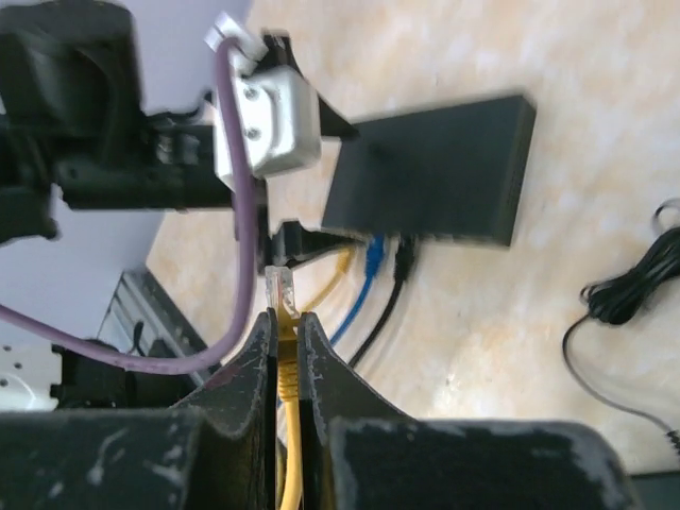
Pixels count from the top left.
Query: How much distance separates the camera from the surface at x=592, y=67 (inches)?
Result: Around 11.8 in.
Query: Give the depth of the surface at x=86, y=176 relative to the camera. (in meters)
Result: The camera is 0.258 m from the surface at x=86, y=176.
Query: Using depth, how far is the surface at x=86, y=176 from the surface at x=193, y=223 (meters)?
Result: That's roughly 0.367 m.
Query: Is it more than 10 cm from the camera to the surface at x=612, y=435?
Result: yes
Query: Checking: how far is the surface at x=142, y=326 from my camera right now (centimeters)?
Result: I'd say 64.5 cm.
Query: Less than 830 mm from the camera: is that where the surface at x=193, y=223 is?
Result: yes
